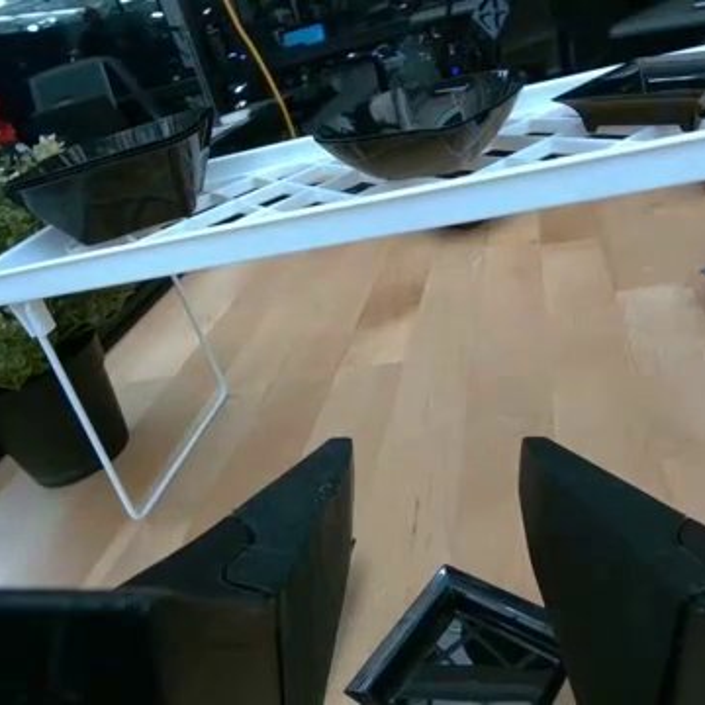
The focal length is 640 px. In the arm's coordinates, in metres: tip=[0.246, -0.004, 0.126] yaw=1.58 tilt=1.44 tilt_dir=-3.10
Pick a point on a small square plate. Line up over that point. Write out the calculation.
Small square plate: at (461, 637)
Where the gripper would land: below the image
Offset right in the image ≈ -0.009 m
Offset up in the image ≈ 0.070 m
Image right, in the arm's axes = (cos(yaw), sin(yaw)) = (cos(1.58), sin(1.58)) = (-0.009, 1.000)
Image up, in the arm's axes = (-sin(yaw), cos(yaw)) = (-1.000, -0.009)
Move = offset right * image right + offset up * image up = -0.009 * (-0.009, 1.000) + 0.070 * (-1.000, -0.009) = (-0.070, -0.010) m
Goal = tip + move = (0.246, -0.004) + (-0.070, -0.010) = (0.176, -0.014) m
Length of the move = sqrt((-0.070)^2 + (-0.010)^2) = 0.071 m
Lined up to begin with (within 0.02 m)? 0.071 >= 0.02, so no
